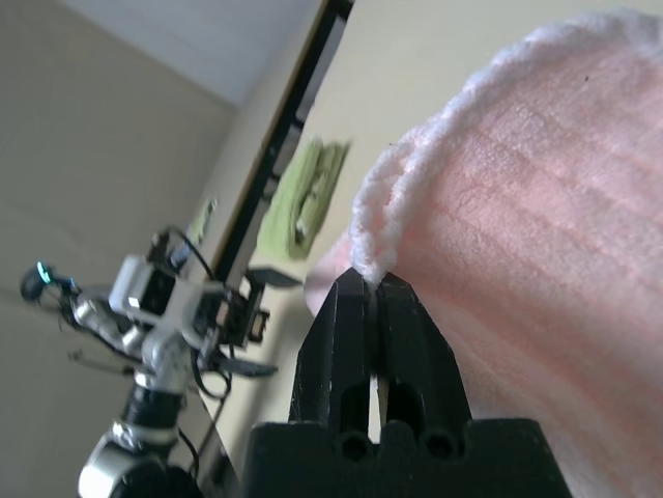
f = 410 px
- Pixel (299, 273) is how far from the camera, in inches? Number only.
= 21.5
- How far does pixel (535, 326) lie from the point of view of this shot, in inches? Number only.
= 5.5
- ok so pixel (387, 257) and pixel (52, 196), which one is further away from the camera in this shot
= pixel (52, 196)
